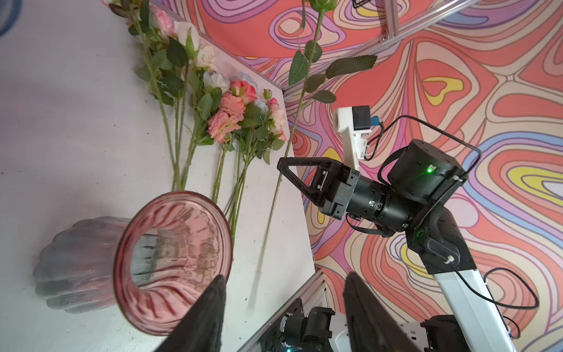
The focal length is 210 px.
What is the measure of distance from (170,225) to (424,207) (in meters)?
0.31

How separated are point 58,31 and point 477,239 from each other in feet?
3.30

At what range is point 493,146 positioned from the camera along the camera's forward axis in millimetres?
573

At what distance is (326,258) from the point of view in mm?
835

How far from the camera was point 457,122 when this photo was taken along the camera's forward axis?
61.7cm

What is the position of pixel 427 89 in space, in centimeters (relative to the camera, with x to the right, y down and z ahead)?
(47.6, -26.6, 66.0)

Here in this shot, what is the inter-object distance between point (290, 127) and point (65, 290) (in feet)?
2.71

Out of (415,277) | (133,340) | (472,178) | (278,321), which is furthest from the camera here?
(415,277)

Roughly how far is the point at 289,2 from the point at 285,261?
694mm

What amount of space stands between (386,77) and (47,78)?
0.85 m

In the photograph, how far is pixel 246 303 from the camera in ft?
1.59

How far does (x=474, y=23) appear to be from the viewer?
60.2 centimetres

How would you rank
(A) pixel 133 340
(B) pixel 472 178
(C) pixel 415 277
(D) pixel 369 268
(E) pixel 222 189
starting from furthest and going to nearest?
(D) pixel 369 268 > (C) pixel 415 277 > (B) pixel 472 178 > (E) pixel 222 189 > (A) pixel 133 340

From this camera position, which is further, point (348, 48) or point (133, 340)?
point (348, 48)

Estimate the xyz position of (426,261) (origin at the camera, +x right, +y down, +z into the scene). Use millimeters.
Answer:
(206, 114, 294)

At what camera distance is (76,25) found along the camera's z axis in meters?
0.32

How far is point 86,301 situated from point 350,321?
269mm

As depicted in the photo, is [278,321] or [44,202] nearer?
[44,202]

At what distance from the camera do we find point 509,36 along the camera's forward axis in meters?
0.56

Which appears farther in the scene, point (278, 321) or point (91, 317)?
point (278, 321)

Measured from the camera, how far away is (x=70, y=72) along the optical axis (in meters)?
0.30

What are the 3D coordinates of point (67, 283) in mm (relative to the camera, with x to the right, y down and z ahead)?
(-211, 98, 209)

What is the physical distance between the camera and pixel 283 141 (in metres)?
0.70
